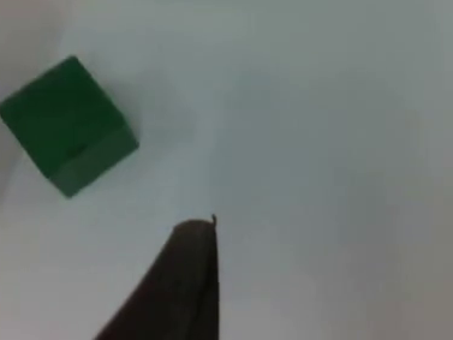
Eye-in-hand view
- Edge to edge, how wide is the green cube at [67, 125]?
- In reality, the green cube at [67, 125] is 4.8 centimeters wide.
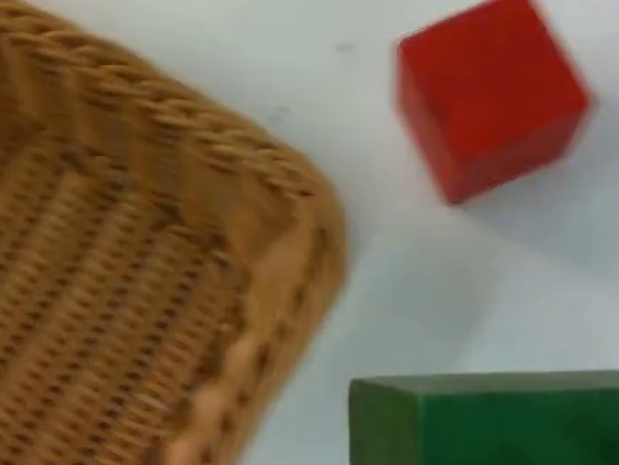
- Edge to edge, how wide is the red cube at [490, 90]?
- In reality, the red cube at [490, 90] is 6.1 centimeters wide.
